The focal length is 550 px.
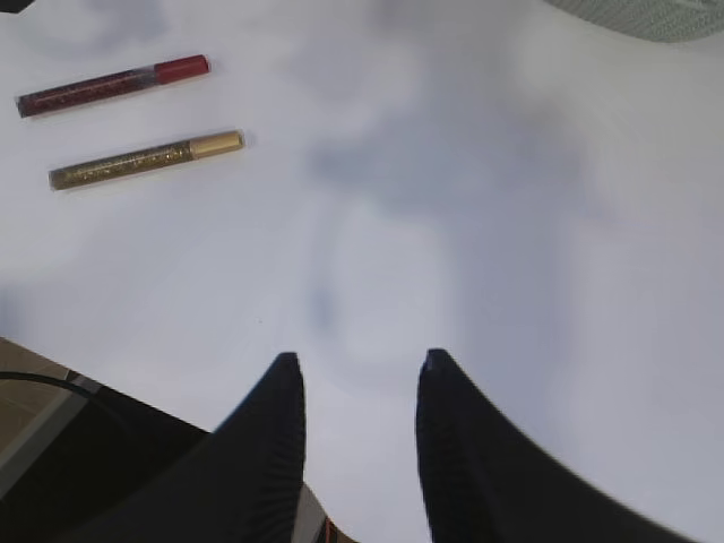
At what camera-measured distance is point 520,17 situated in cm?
37.0

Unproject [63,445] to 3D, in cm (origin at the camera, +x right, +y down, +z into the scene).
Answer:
(-36.1, 23.5, 67.2)

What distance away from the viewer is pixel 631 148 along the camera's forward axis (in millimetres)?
363

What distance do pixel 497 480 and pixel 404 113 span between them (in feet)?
1.060

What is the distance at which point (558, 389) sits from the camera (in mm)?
359

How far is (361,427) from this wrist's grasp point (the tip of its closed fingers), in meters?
0.261

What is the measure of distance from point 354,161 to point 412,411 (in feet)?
0.557

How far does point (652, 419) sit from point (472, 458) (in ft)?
1.095

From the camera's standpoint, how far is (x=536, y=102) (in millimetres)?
367

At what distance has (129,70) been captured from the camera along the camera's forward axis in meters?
0.373

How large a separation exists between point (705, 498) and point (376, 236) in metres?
0.266

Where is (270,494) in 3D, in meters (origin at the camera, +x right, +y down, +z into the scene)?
(-0.014, 0.037, 0.083)

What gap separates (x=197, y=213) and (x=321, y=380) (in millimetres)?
140

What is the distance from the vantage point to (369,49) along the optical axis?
1.228 ft

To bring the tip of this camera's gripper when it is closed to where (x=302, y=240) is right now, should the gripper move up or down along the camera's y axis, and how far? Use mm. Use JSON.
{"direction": "up", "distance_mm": 31}

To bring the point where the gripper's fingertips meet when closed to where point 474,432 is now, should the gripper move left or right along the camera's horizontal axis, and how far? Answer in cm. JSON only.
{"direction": "right", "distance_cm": 1.8}

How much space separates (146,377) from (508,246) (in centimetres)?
25.6

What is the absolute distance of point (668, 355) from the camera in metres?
0.356

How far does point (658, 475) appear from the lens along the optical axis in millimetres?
354

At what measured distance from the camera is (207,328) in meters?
0.373

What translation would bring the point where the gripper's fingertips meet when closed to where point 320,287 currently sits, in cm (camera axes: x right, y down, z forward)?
(-2.8, 0.0, 24.9)

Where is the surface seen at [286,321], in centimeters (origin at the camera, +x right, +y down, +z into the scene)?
(-5.2, 4.9, 37.0)
